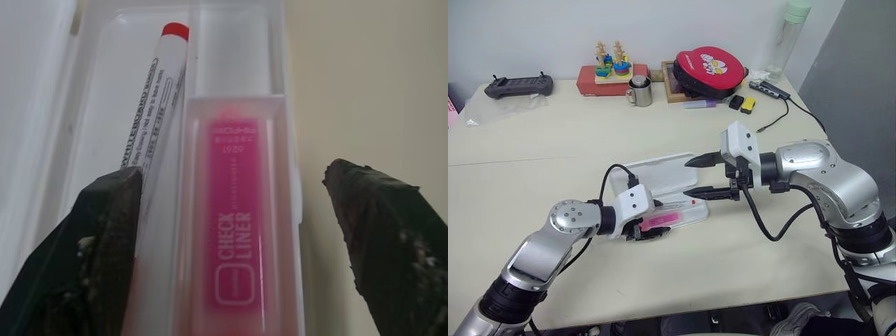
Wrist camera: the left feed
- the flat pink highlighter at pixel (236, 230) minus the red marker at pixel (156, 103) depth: -22mm
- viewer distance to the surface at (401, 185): 81mm
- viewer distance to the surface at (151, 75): 147mm
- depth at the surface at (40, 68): 140mm
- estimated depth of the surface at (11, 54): 130mm
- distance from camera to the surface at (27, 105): 134mm
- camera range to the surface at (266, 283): 114mm
